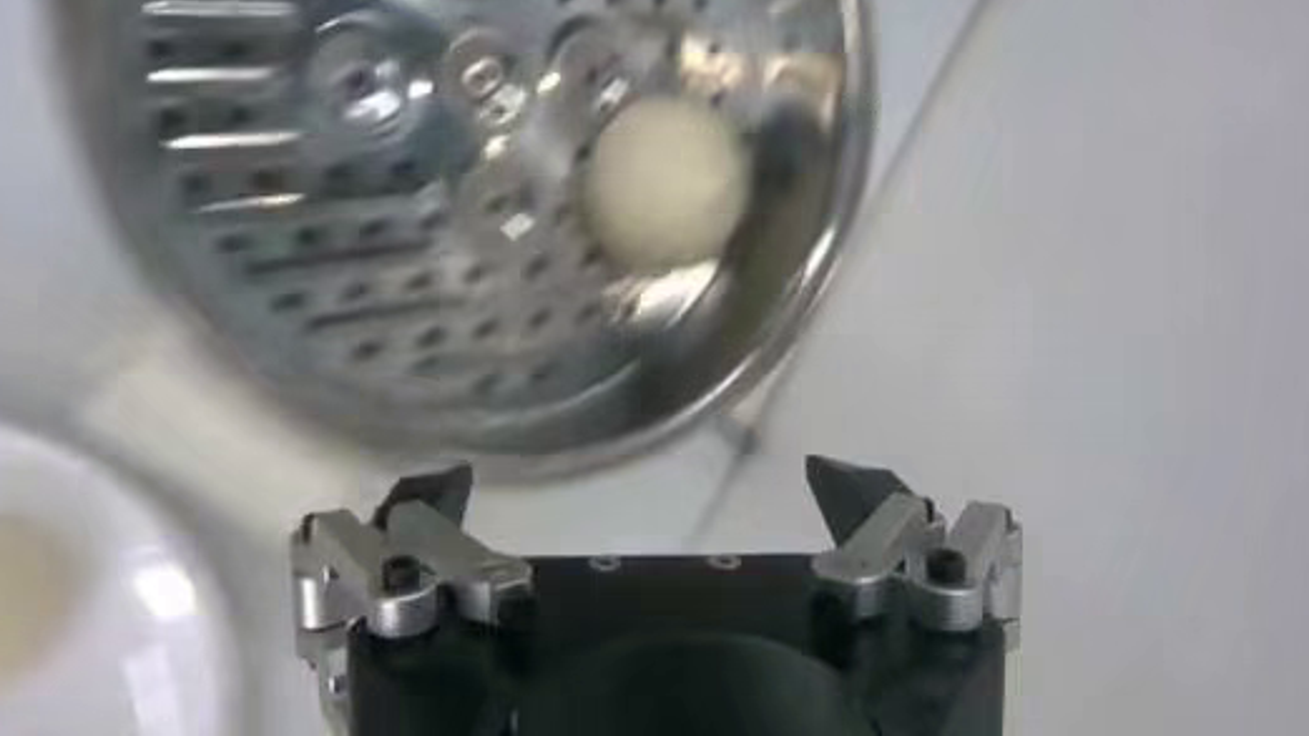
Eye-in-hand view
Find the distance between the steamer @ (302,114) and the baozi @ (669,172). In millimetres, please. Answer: 142
